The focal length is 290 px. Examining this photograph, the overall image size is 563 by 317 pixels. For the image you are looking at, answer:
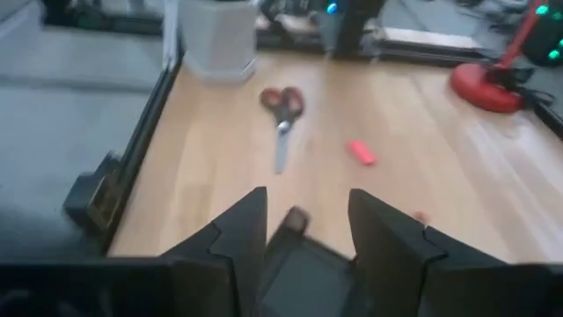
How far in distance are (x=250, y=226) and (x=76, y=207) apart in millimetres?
269

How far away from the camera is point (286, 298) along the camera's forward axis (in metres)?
0.286

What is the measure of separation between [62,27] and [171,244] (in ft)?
1.843

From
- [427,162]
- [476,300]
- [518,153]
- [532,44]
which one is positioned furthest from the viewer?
[532,44]

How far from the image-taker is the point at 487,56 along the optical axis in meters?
0.690

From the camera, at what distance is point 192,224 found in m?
0.330

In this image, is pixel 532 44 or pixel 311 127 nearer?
pixel 311 127

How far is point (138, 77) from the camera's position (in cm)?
52.9

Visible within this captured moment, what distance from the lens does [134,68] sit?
54.5 cm

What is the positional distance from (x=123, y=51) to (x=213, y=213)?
1.455ft

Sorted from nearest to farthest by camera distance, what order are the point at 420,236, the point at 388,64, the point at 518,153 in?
the point at 420,236
the point at 518,153
the point at 388,64

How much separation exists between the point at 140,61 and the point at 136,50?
36 millimetres

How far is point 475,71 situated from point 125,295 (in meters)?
0.753

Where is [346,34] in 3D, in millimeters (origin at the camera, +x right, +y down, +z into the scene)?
(140, -263, 610)

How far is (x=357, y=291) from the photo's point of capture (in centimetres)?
29.1

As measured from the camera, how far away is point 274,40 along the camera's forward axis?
2.037 ft

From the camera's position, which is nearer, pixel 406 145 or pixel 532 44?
pixel 406 145

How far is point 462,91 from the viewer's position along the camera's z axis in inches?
23.03

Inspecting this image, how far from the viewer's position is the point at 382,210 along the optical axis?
0.083 metres

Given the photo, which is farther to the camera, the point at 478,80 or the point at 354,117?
the point at 478,80

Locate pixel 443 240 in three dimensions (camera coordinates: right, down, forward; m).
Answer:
(0.037, 0.019, 0.065)

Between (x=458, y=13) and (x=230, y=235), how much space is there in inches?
177.26

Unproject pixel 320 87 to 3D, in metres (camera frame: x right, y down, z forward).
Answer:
(0.077, -0.135, 0.552)
